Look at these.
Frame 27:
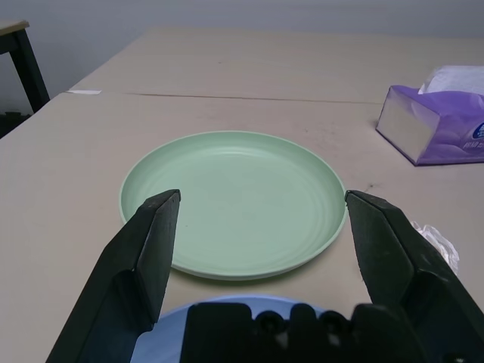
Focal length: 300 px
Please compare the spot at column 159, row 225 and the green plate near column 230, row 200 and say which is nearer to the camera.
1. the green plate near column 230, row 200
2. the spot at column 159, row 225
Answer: 2
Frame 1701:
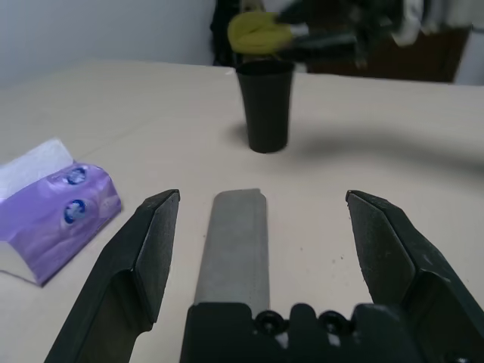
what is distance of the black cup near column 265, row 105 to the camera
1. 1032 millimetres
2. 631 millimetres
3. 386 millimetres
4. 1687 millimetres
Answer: 3
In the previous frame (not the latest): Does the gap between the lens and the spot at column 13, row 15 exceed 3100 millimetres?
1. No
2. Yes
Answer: 1
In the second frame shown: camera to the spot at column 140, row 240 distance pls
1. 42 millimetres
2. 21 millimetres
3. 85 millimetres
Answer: 3
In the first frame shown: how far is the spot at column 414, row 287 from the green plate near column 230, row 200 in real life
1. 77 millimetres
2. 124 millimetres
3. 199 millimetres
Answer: 3
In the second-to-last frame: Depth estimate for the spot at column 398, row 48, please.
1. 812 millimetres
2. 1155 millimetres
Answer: 1
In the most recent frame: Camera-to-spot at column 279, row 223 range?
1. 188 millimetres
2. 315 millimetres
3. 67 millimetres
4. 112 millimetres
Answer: 2
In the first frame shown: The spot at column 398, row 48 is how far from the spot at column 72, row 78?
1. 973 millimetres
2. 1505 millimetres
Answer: 2
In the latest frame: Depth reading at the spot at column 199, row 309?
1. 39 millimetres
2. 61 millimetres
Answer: 2
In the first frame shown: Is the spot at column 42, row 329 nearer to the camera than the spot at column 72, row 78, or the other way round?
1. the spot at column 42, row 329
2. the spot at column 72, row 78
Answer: 1
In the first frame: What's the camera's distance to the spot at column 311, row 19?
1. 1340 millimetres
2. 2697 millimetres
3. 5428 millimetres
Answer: 1
